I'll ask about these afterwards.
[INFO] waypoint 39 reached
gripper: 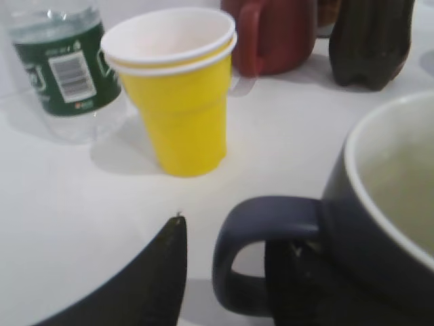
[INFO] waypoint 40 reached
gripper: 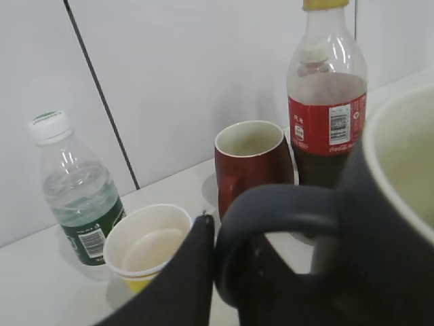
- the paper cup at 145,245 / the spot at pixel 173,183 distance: 181 mm
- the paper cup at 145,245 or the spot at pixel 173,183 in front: the paper cup at 145,245
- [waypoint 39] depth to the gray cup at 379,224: 76 mm
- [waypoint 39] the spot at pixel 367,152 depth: 107 mm
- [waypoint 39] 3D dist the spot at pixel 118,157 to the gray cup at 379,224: 188 mm
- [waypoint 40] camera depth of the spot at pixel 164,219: 297 mm
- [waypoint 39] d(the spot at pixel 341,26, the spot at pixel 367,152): 183 mm
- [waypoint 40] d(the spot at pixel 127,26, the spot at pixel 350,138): 272 mm
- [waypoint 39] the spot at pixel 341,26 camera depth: 256 mm
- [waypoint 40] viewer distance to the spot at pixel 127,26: 381 mm
